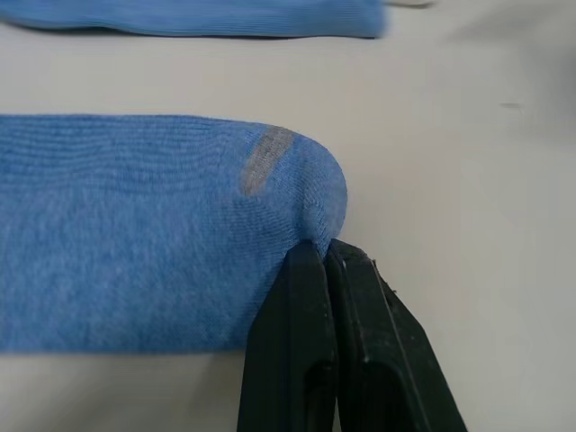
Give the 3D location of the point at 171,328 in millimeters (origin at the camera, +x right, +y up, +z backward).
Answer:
(-28, -27, -84)

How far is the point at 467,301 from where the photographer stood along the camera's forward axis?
0.338 ft

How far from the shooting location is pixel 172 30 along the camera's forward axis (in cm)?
16.1

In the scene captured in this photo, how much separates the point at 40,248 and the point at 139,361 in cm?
3.8

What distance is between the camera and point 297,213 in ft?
0.323

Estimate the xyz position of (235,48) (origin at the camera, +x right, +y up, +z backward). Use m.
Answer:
(-0.025, 0.079, -0.167)

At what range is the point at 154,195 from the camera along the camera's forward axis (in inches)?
3.89

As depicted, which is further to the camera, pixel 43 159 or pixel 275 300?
pixel 43 159

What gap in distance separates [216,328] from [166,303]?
0.045 feet

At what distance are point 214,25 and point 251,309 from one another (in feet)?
0.459

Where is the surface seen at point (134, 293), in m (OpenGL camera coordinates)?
(-0.037, -0.019, -0.085)

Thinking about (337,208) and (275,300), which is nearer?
(275,300)

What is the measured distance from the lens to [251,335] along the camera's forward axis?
66mm

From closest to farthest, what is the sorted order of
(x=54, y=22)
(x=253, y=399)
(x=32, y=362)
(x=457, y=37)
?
(x=253, y=399) < (x=32, y=362) < (x=54, y=22) < (x=457, y=37)

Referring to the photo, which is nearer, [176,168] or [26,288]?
[26,288]

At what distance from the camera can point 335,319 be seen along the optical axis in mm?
68

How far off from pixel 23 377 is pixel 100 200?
0.045 metres

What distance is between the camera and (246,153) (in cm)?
11.0

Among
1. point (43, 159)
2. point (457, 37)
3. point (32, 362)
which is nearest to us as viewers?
point (32, 362)

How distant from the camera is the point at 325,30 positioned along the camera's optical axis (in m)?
0.187

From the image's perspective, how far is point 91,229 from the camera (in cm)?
9.2

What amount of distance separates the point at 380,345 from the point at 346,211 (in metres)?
0.056

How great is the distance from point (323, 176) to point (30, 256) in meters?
0.080
